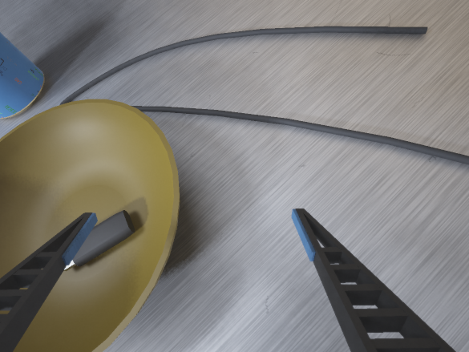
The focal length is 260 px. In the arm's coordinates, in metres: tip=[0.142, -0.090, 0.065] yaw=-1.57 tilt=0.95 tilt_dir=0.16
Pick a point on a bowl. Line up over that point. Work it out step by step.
Bowl: pixel (48, 195)
Spot straight below the gripper: (223, 241)
Gap right in the image ≈ -0.132 m
Gap up in the image ≈ 0.041 m
Image right, in the arm's axes = (cos(yaw), sin(yaw)) = (cos(-1.57), sin(-1.57)) = (0.001, -1.000)
Image up, in the arm's axes = (-sin(yaw), cos(yaw)) = (1.000, 0.001)
Move = gap right × image right + gap up × image up = -0.132 × (0.001, -1.000) + 0.041 × (1.000, 0.001) = (0.041, 0.132) m
Goal = tip + move = (0.142, -0.090) + (0.041, 0.132) = (0.183, 0.042) m
Distance to move = √(0.041² + 0.132²) = 0.138 m
Lined up to begin with (within 0.02 m)? 0.138 ≥ 0.02, so no
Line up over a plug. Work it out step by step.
Plug: pixel (103, 238)
Spot straight below the gripper: (223, 241)
Gap right in the image ≈ -0.072 m
Gap up in the image ≈ 0.004 m
Image right, in the arm's axes = (cos(yaw), sin(yaw)) = (cos(-1.57), sin(-1.57)) = (0.001, -1.000)
Image up, in the arm's axes = (-sin(yaw), cos(yaw)) = (1.000, 0.001)
Move = gap right × image right + gap up × image up = -0.072 × (0.001, -1.000) + 0.004 × (1.000, 0.001) = (0.004, 0.072) m
Goal = tip + move = (0.142, -0.090) + (0.004, 0.072) = (0.146, -0.018) m
Distance to move = √(0.004² + 0.072²) = 0.072 m
Lined up to begin with (within 0.02 m)? 0.072 ≥ 0.02, so no
